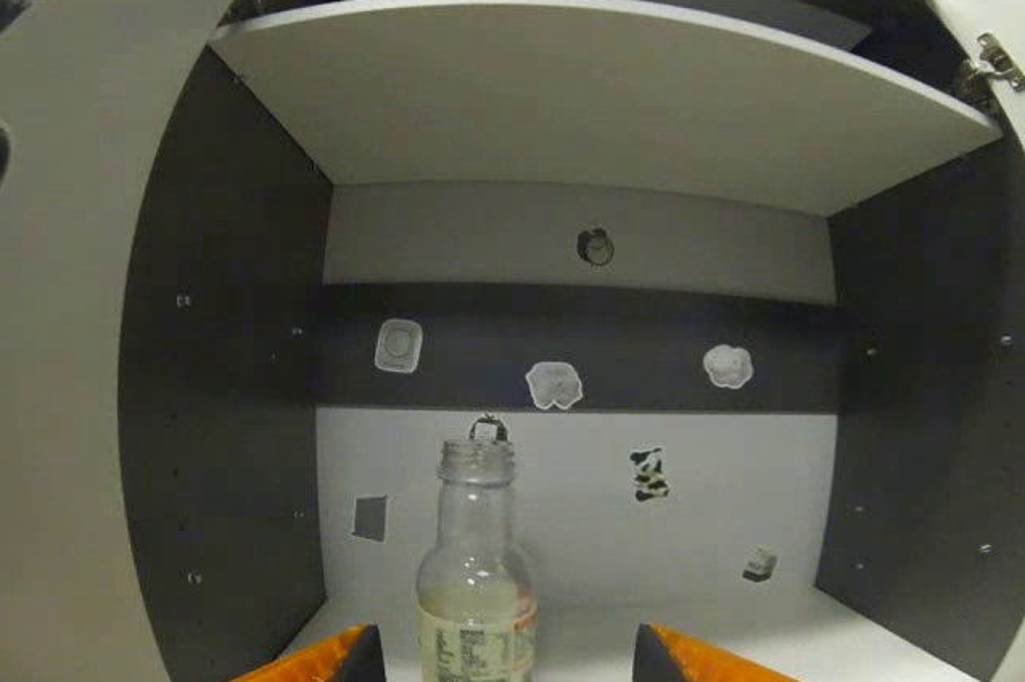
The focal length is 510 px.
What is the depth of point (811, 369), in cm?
42.2
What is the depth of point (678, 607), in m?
0.430
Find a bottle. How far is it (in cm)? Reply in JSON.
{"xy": [480, 605], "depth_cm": 23.1}
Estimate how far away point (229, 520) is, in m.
0.265
